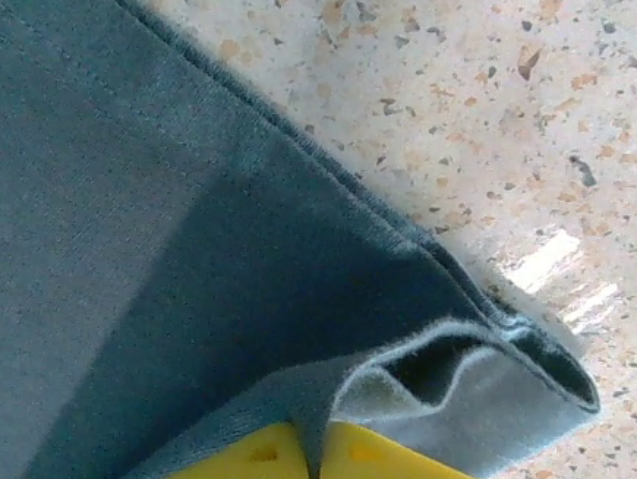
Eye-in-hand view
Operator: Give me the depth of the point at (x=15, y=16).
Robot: Roughly 112 millimeters.
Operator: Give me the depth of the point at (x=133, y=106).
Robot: Roughly 118 millimeters.
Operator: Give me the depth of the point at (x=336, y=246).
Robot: Roughly 126 millimeters.
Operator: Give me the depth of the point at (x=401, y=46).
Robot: Roughly 107 millimeters.
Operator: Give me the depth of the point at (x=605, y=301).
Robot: Roughly 127 millimeters.
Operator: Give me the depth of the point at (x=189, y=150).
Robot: Roughly 121 millimeters.
